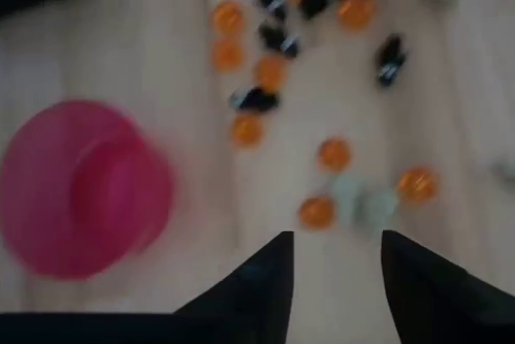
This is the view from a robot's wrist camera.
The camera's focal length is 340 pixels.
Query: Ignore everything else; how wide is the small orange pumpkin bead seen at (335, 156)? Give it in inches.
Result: 0.9
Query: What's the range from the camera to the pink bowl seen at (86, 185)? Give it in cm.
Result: 26.2
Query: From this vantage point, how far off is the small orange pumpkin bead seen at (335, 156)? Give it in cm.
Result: 23.8
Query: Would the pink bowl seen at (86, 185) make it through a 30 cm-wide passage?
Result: yep
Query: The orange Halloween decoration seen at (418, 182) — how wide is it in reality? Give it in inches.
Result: 1.0
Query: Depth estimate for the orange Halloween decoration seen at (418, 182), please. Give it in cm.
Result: 22.3
